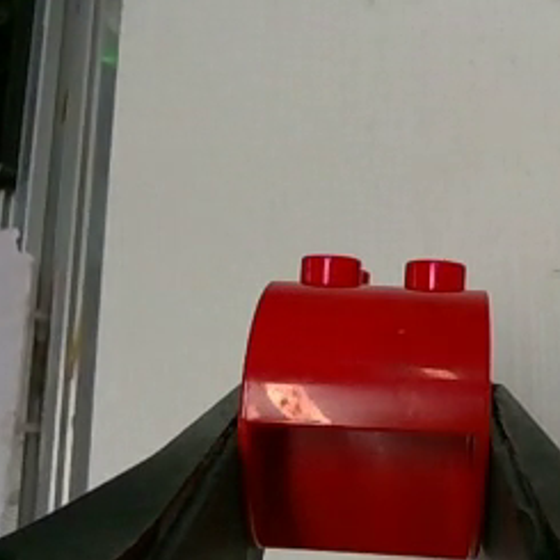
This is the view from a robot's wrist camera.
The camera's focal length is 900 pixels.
Compared with 6 centimetres, is the rounded red lego @ <369, 380> narrower? Yes or no?

Yes

left or right: which way should the rounded red lego @ <369, 380> move to be centred horizontally in the shot?

Left

